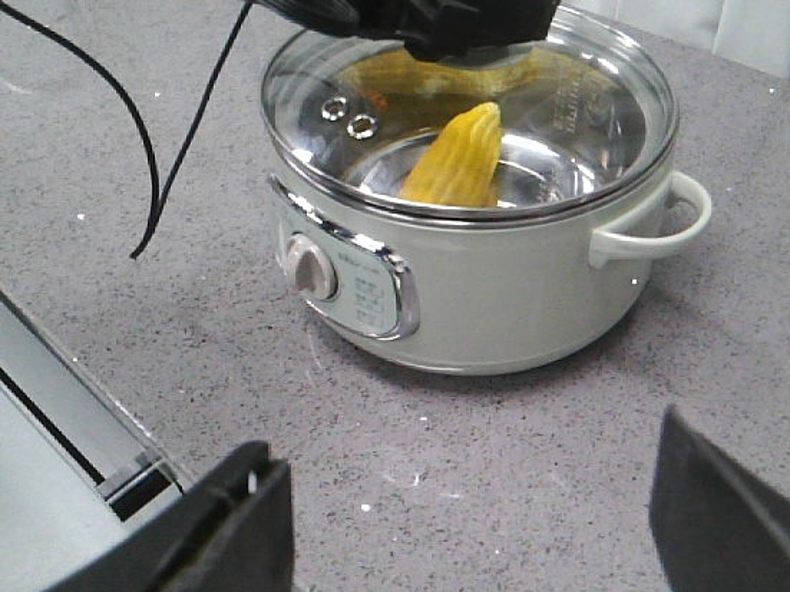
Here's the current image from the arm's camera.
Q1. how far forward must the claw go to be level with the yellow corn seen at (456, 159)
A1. It's 14 inches.

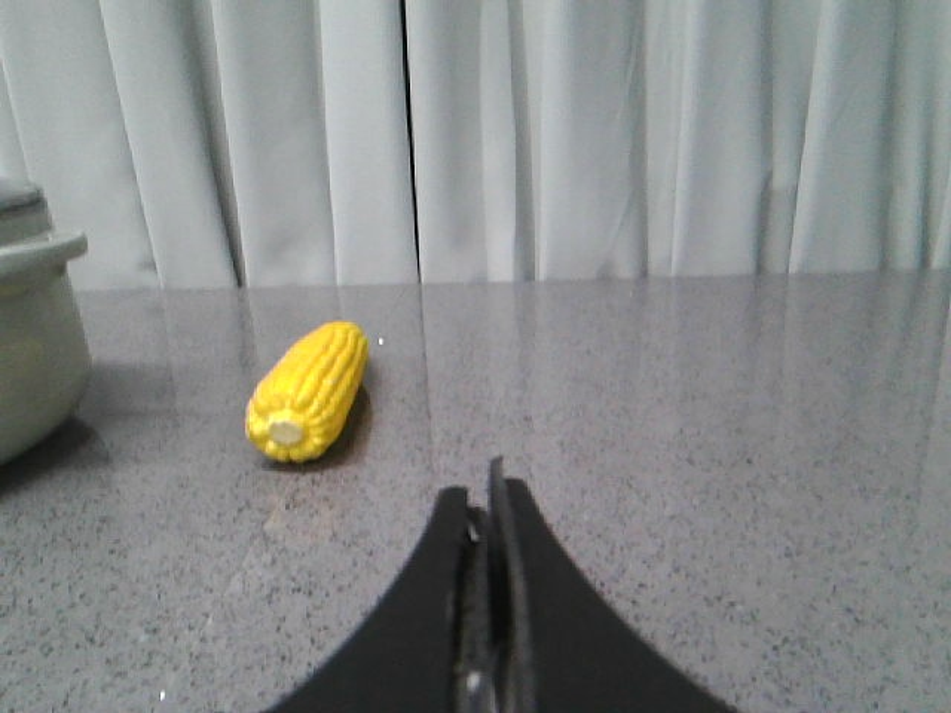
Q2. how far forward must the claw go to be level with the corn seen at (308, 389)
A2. It's 10 inches.

